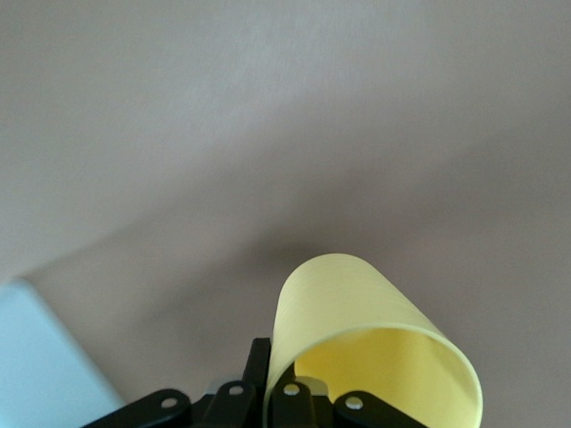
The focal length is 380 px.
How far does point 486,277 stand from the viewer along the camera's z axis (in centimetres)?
30.4

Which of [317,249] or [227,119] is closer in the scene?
[227,119]

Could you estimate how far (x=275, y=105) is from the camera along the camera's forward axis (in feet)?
0.861

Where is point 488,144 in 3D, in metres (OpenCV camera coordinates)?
(0.149, -0.051, 0.273)

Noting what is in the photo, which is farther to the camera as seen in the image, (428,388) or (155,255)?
(155,255)

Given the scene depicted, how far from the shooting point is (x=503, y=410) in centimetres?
34.5

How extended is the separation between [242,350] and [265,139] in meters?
0.176

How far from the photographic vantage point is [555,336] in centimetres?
32.3

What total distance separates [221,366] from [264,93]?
22.5cm

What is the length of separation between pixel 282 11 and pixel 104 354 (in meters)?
0.297

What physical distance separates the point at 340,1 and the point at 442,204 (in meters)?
0.161

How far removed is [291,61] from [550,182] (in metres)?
0.216

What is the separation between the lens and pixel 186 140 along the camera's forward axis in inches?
10.55

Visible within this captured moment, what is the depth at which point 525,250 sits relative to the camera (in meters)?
0.298

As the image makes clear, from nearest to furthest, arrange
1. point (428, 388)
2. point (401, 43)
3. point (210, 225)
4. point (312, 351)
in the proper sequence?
1. point (428, 388)
2. point (312, 351)
3. point (401, 43)
4. point (210, 225)

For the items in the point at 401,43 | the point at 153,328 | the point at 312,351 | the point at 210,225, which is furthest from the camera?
the point at 153,328

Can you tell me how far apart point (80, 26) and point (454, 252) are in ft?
1.017

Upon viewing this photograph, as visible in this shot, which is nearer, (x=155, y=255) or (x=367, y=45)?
(x=367, y=45)

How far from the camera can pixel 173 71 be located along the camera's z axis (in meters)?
0.255

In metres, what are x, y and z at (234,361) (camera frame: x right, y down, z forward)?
(-0.043, 0.125, 0.321)

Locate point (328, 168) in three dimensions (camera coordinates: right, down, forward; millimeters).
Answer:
(31, -33, 275)

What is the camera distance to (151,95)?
0.848 feet

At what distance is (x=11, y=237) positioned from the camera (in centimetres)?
28.4
